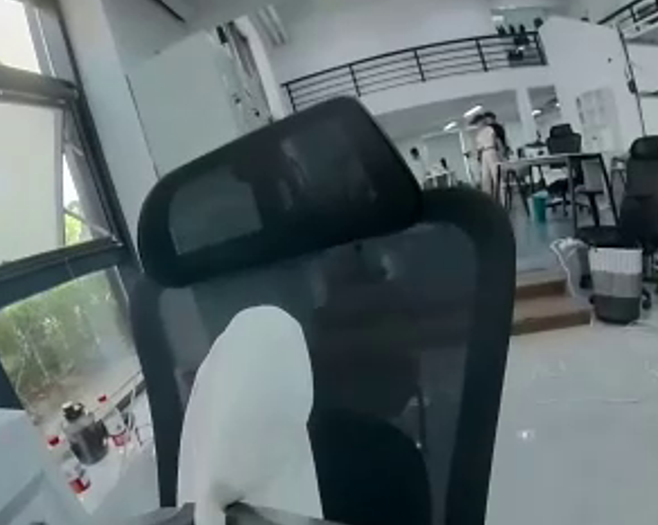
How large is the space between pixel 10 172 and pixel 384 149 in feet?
4.848

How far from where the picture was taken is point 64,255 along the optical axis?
1.081 meters

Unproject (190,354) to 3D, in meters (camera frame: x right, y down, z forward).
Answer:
(-0.189, 0.126, 0.433)

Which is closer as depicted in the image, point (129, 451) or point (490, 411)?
point (490, 411)

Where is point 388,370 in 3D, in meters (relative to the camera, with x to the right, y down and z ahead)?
(0.068, 0.114, 0.368)

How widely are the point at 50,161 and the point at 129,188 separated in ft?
1.323

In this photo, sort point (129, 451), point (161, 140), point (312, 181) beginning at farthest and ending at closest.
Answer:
point (161, 140) > point (129, 451) > point (312, 181)

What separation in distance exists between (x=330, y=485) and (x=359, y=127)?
39.9cm

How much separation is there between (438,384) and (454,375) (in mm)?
19

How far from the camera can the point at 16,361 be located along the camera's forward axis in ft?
2.826

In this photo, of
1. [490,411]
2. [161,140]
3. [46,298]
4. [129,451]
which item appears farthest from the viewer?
[161,140]

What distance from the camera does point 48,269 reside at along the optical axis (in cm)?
99.6

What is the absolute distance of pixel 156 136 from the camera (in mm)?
1416

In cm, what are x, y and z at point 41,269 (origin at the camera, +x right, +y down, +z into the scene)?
(-102.7, -2.5, 95.9)

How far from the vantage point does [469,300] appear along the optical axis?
361 mm

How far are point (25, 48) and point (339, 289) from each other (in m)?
2.038

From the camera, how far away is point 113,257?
1.419 meters

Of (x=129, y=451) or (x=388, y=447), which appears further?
(x=129, y=451)

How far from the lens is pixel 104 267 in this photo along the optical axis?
134.7 cm

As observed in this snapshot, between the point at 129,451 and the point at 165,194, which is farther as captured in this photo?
the point at 129,451

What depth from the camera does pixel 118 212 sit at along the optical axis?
1478 millimetres

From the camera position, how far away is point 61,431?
30.72 inches

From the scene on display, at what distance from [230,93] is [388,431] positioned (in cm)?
148.4
